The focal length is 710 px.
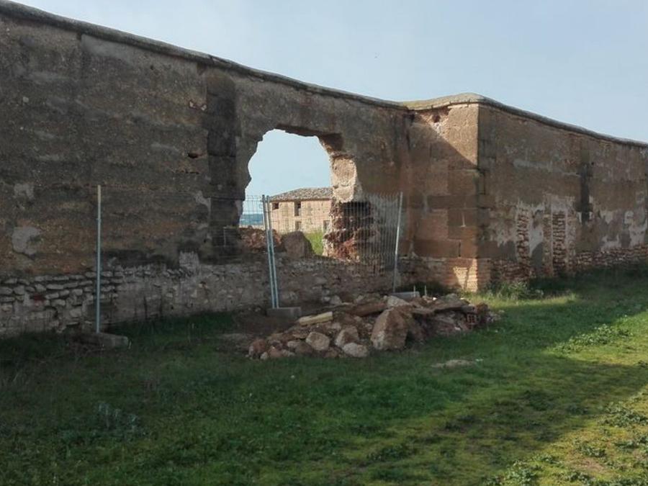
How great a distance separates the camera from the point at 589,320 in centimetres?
1001

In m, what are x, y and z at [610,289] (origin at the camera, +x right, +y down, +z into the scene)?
(5.62, 0.92, 14.03)

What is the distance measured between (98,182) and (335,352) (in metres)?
3.30

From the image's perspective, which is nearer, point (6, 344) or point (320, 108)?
point (6, 344)

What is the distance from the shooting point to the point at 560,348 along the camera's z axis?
801 cm

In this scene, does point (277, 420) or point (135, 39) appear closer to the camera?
point (277, 420)

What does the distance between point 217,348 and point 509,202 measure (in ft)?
24.9

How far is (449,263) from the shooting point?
1273cm

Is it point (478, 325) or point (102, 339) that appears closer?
point (102, 339)

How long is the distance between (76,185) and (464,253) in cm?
709

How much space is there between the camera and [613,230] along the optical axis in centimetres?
1756

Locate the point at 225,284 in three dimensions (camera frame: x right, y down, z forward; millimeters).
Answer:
(-1332, 561, 9573)

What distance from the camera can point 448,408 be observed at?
18.0 ft

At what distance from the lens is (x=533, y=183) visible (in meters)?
14.3

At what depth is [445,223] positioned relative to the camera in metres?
12.7

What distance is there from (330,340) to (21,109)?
399 centimetres

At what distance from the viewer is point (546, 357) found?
7485mm

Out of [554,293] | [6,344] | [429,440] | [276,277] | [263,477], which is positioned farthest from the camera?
[554,293]

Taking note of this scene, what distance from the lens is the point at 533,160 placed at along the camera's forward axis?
14.3 metres

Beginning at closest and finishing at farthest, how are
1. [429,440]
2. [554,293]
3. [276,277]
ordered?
[429,440] < [276,277] < [554,293]

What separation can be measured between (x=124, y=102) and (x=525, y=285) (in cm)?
791

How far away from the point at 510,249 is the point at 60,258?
8628 millimetres

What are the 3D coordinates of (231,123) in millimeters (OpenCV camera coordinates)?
(-1248, -1611, 9597)
